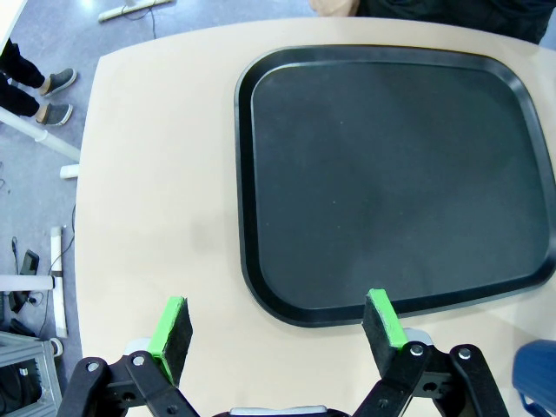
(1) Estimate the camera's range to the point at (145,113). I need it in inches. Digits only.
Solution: 11.8
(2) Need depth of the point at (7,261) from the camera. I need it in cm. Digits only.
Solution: 120.2
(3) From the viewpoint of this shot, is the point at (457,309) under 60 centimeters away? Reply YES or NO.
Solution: YES
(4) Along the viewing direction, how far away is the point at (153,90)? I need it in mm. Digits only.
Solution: 304
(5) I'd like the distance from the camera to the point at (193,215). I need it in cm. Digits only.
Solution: 28.0
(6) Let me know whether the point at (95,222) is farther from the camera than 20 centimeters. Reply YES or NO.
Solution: YES
